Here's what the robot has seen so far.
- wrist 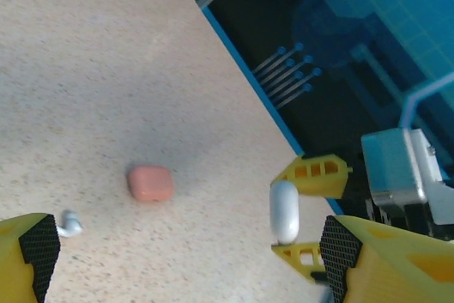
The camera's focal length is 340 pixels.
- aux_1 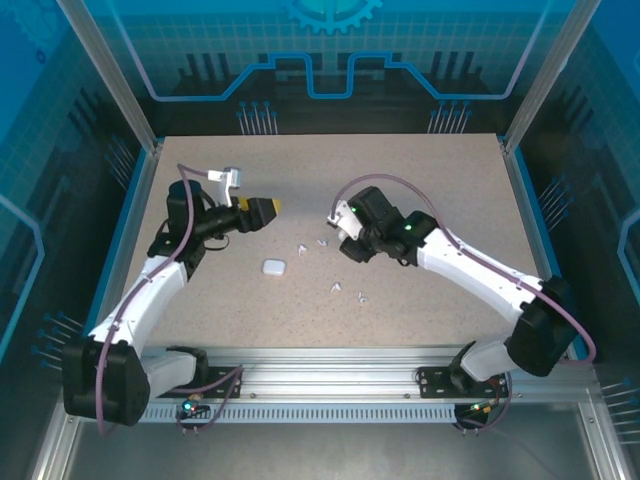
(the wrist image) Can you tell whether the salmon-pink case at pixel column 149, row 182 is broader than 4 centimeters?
Yes
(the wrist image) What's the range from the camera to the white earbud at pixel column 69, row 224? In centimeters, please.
Approximately 32.3 centimeters
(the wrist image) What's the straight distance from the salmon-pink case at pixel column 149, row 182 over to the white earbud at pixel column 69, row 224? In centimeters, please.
Approximately 11.0 centimeters
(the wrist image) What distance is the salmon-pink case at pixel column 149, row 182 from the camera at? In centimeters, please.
Approximately 40.4 centimeters
